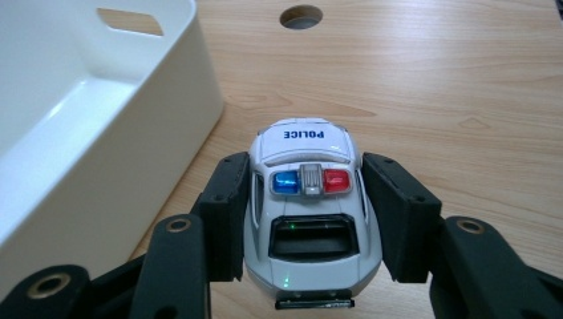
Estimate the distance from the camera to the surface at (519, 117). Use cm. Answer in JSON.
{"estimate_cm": 21.9}
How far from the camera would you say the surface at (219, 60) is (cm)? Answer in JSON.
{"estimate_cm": 30.7}
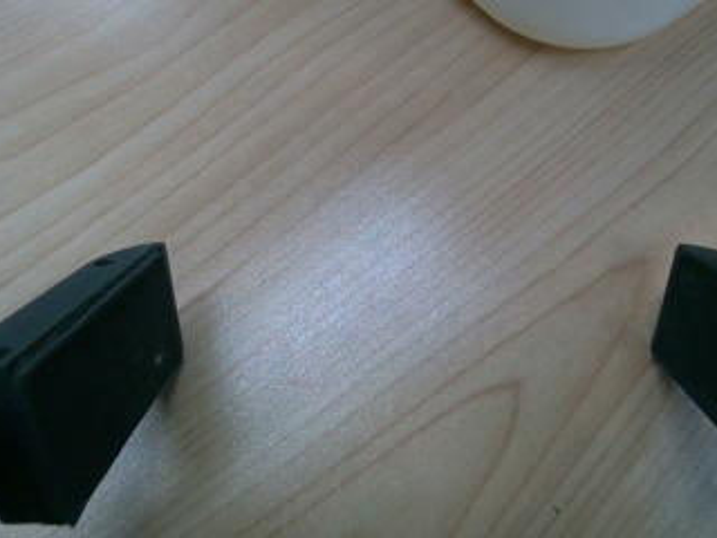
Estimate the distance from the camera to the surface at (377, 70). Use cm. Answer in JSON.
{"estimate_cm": 13.1}
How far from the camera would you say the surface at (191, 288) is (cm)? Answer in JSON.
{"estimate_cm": 11.0}
